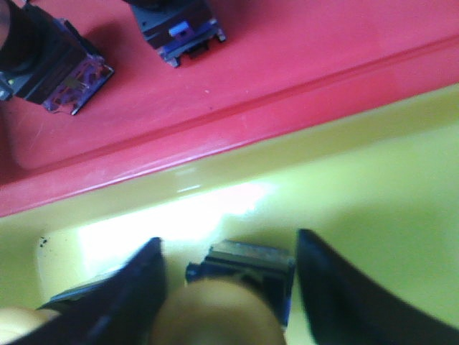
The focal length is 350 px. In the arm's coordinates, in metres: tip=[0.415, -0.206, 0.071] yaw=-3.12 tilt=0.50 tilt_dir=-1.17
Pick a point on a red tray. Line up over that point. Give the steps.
Red tray: pixel (300, 64)
Spot straight below the gripper: (236, 261)
Offset right in the image ~ 0.023 m
Offset up in the image ~ 0.084 m
Image right, in the arm's axes = (cos(yaw), sin(yaw)) = (cos(-3.12), sin(-3.12)) = (-1.000, -0.022)
Image up, in the arm's axes = (-sin(yaw), cos(yaw)) = (0.022, -1.000)
Move = offset right * image right + offset up * image up = 0.023 * (-1.000, -0.022) + 0.084 * (0.022, -1.000) = (-0.021, -0.085) m
Target = tip + move = (0.415, -0.206) + (-0.021, -0.085) = (0.394, -0.291) m
Distance to move = sqrt((-0.021)**2 + (-0.085)**2) = 0.088 m
Lined up already (within 0.02 m)? 0.088 >= 0.02, so no
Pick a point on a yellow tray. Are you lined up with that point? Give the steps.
Yellow tray: pixel (367, 179)
Spot straight below the gripper: (236, 261)
Offset right in the image ~ 0.051 m
Offset up in the image ~ 0.028 m
Image right, in the arm's axes = (cos(yaw), sin(yaw)) = (cos(-3.12), sin(-3.12)) = (-1.000, -0.022)
Image up, in the arm's axes = (-sin(yaw), cos(yaw)) = (0.022, -1.000)
Move = offset right * image right + offset up * image up = 0.051 * (-1.000, -0.022) + 0.028 * (0.022, -1.000) = (-0.050, -0.029) m
Target = tip + move = (0.415, -0.206) + (-0.050, -0.029) = (0.365, -0.235) m
Distance to move = sqrt((-0.050)**2 + (-0.029)**2) = 0.058 m
Lined up (within 0.02 m)? 0.058 >= 0.02, so no
